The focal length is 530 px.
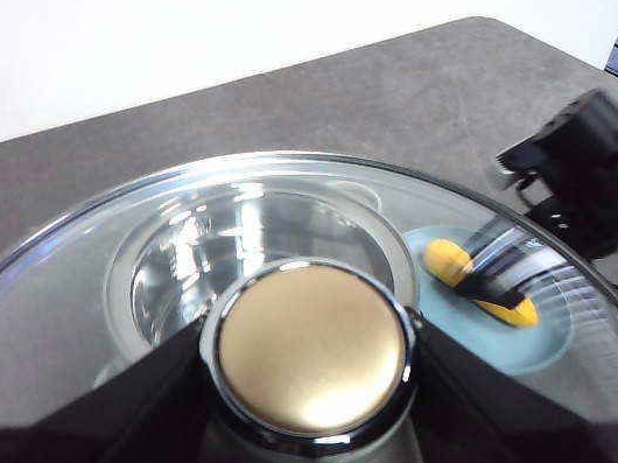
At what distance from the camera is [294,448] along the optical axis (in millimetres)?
88

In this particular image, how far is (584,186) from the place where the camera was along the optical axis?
340 millimetres

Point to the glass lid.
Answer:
(68, 289)

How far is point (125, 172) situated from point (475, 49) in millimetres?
685

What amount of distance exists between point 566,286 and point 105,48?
72.5 centimetres

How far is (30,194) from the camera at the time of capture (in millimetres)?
664

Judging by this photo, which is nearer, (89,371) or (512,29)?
(89,371)

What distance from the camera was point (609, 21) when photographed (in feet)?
4.75

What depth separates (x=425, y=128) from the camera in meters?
0.80

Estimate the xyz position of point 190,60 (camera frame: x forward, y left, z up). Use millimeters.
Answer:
(824, 185, 269)

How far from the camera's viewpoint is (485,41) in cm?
102.4

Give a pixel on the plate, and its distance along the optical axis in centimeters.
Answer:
[550, 341], 52.9 centimeters

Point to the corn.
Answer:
(446, 258)

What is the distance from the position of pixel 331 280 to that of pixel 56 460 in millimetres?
62

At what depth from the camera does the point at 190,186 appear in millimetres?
197

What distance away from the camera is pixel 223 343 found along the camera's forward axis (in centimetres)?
10.1

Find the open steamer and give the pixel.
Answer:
[259, 254]

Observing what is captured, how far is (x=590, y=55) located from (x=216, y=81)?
1.17m

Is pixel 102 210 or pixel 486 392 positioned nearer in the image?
pixel 486 392

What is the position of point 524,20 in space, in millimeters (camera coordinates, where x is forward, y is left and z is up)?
(1224, -499, 491)

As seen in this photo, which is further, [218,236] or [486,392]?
[218,236]
